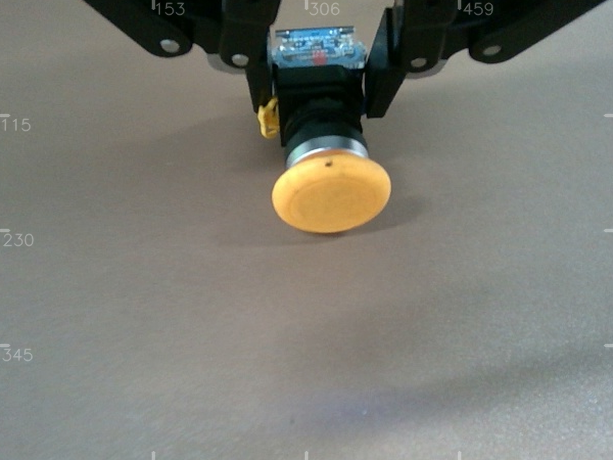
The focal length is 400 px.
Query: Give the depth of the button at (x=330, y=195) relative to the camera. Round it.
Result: 5 inches
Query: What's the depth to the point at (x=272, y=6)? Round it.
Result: 3 inches
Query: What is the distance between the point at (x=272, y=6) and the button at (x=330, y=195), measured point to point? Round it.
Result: 2 inches
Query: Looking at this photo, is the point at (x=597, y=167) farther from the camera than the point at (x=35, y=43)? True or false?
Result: false
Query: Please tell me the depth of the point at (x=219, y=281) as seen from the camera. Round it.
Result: 5 inches
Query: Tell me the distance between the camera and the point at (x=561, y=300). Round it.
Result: 5 inches
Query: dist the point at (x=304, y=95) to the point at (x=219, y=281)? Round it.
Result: 3 inches
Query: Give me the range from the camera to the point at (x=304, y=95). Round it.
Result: 5 inches
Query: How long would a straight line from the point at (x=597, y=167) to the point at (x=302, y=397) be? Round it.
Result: 6 inches
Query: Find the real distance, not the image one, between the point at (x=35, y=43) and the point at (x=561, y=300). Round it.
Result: 10 inches
